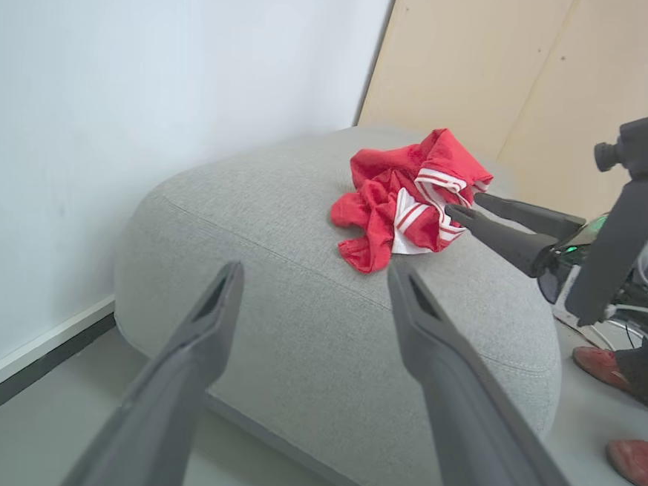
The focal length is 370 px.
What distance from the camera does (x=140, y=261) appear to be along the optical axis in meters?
0.45

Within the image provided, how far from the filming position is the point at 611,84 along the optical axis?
1033 mm

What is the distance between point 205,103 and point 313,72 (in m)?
0.42

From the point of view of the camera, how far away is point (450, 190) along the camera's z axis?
0.41 meters

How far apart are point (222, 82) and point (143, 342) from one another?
0.44 m

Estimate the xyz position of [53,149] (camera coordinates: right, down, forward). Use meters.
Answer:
(-0.302, -0.104, 0.386)

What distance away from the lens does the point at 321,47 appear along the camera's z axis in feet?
2.97

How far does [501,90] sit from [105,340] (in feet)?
4.18

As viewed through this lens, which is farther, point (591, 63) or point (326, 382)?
point (591, 63)

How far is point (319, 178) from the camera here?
54.1 centimetres

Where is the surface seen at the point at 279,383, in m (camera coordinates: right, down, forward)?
(-0.051, 0.163, 0.417)

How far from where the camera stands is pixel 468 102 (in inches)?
48.16

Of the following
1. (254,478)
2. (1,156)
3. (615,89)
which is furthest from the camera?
(615,89)

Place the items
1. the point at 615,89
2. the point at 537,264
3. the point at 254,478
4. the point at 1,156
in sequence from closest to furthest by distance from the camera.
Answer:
the point at 537,264, the point at 1,156, the point at 254,478, the point at 615,89

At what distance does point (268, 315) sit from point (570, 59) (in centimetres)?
119.6

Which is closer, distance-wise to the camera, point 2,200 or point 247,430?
point 2,200

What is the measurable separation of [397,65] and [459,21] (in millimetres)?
226

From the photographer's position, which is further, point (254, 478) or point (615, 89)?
point (615, 89)

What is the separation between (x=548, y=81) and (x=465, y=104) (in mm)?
244

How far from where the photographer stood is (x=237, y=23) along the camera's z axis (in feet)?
1.92

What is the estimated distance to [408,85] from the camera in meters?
1.25

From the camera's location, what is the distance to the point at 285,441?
48.0 cm

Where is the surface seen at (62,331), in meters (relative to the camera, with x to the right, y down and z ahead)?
(-0.382, 0.130, 0.510)
